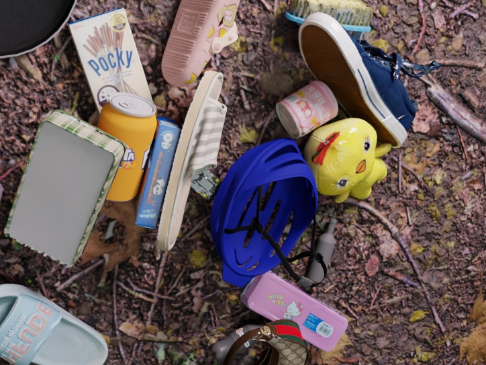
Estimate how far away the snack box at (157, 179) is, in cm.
90.7
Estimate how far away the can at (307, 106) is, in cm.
97.1
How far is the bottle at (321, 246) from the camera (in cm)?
107.0
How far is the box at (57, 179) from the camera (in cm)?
84.5
